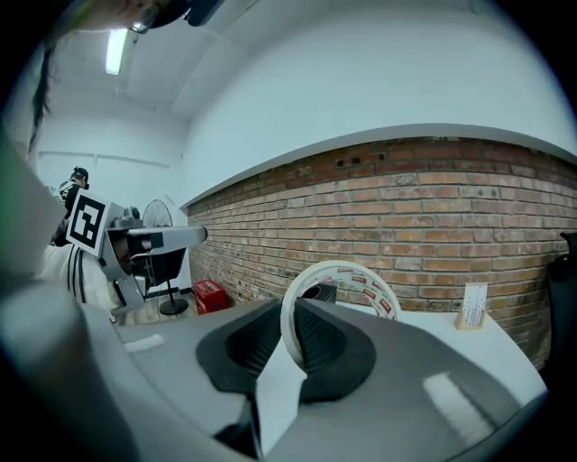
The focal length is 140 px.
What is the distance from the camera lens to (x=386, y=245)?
20.46 inches

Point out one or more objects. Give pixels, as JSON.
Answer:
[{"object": "roll", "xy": [340, 274]}]

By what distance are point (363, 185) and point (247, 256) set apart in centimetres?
92.3

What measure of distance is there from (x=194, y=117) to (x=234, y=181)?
2363 millimetres

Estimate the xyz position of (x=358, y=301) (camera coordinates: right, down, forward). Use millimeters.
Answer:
(341, 345, 573)

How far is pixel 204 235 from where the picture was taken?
0.185m

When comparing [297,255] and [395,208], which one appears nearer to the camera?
[395,208]

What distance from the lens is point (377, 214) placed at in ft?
1.776

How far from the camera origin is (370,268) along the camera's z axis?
0.554 metres

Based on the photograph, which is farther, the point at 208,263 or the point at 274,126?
the point at 208,263

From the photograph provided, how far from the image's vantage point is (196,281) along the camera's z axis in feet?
5.967

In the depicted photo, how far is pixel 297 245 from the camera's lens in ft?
2.551

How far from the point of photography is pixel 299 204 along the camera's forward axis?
0.770 m

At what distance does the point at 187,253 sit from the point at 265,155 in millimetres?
2144

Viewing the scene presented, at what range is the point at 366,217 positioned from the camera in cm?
56.9

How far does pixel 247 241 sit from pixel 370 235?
84.3cm

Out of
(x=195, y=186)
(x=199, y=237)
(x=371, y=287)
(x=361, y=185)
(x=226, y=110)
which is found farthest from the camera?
(x=195, y=186)

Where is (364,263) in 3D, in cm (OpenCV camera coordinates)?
(35.4, 15.0, 57.1)
